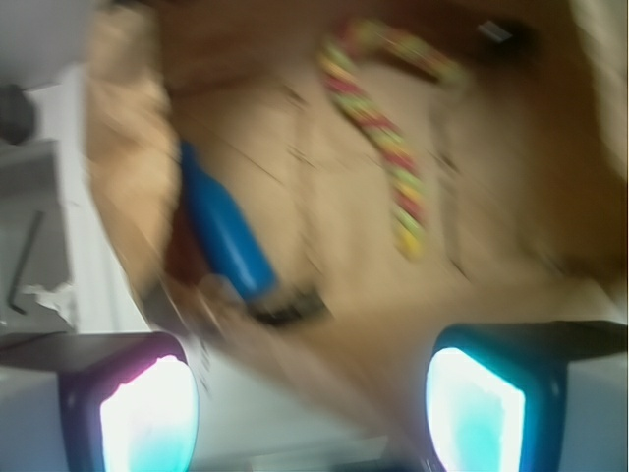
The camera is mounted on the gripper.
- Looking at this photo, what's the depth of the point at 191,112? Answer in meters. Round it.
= 0.25
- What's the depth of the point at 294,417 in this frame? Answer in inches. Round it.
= 8
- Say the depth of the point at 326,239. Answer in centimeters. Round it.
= 23
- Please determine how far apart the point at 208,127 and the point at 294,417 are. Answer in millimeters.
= 217
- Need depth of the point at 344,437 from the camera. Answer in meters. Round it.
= 0.21
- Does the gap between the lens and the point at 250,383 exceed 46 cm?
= No.
